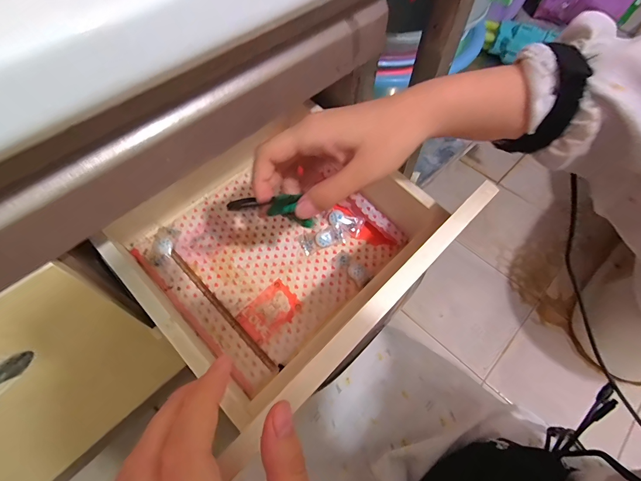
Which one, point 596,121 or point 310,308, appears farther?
point 310,308

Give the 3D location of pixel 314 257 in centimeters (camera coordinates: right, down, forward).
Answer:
(-0.6, 1.9, 37.5)

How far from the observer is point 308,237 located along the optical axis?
0.383 meters

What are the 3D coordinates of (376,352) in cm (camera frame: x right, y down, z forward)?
(7.9, 15.7, 46.2)

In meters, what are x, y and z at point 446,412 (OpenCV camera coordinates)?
(0.164, 0.224, 0.430)

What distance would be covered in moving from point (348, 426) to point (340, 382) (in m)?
0.053

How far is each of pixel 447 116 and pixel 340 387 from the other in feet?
1.161

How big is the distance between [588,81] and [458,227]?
133 millimetres

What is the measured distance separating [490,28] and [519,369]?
2.647ft

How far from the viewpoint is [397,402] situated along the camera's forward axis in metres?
0.436

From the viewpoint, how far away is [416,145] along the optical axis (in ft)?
0.741

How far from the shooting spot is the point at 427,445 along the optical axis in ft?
1.325

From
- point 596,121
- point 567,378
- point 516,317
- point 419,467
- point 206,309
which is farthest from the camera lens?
point 516,317

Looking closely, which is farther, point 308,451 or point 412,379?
point 412,379

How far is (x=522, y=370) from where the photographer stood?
2.627 ft

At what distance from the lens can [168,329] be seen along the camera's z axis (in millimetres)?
257

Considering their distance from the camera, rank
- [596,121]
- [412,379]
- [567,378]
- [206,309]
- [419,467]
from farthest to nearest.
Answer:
1. [567,378]
2. [412,379]
3. [419,467]
4. [206,309]
5. [596,121]

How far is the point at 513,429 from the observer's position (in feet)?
1.407

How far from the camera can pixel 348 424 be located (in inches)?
16.67

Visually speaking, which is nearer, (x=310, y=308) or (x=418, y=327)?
(x=310, y=308)

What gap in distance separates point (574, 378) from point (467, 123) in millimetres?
836

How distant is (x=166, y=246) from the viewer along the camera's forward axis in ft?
1.188

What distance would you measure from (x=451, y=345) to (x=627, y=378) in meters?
0.423
